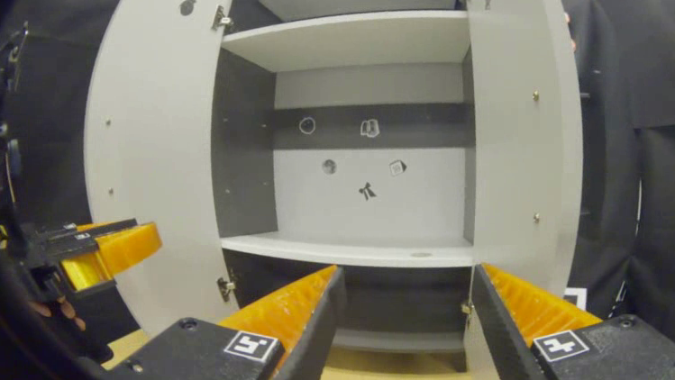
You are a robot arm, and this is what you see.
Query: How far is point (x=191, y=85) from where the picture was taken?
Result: Approximately 17.1 inches
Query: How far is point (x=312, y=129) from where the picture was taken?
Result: Approximately 28.8 inches
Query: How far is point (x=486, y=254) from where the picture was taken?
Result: Approximately 12.8 inches
